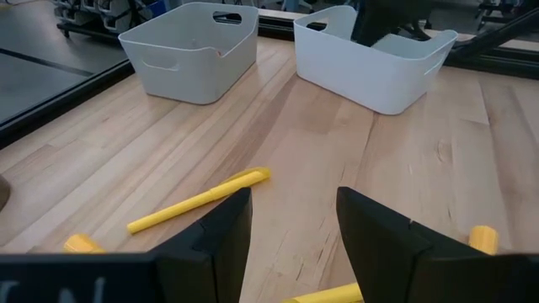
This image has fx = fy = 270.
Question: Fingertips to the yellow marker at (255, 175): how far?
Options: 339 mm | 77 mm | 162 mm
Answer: 162 mm

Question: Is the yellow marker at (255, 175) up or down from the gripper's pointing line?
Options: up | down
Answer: down

